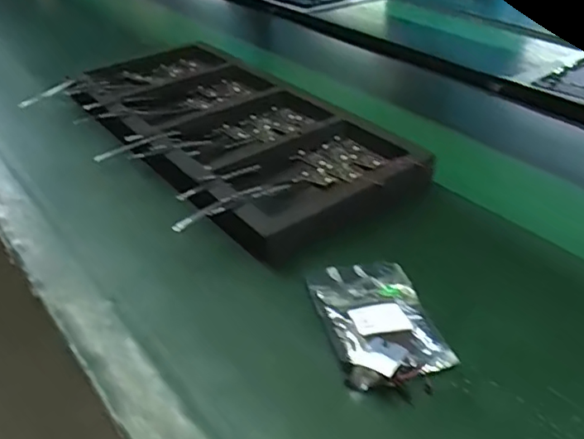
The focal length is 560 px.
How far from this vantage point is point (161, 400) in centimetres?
37.0

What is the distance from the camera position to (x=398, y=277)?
47.4cm

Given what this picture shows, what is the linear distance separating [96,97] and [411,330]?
0.554 meters

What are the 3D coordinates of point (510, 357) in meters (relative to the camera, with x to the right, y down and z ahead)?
(0.156, 0.098, 0.404)

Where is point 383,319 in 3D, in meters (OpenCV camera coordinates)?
(0.069, 0.075, 0.427)

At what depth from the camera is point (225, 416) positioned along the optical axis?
362 millimetres

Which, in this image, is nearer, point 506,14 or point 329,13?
point 329,13

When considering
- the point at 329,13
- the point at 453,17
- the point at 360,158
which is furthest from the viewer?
the point at 453,17

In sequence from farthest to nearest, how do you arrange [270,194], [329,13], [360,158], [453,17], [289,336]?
[453,17]
[329,13]
[360,158]
[270,194]
[289,336]

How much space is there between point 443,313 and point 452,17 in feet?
5.543

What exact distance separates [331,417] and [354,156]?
33.7 centimetres

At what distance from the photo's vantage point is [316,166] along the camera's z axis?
2.029 ft

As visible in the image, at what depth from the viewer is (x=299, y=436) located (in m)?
0.359

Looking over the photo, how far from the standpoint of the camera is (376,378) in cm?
38.2

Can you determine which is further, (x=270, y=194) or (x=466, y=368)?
(x=270, y=194)

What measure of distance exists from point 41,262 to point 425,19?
1657 millimetres

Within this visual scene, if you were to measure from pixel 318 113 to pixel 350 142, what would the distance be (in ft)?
0.378

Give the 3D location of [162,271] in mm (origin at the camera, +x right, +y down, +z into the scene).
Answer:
(-111, 44, 481)

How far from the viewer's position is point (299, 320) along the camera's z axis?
43.0cm

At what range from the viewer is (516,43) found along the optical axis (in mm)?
1965

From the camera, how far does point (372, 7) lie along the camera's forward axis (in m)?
1.471

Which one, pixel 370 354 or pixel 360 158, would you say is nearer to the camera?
pixel 370 354

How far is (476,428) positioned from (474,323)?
0.090m
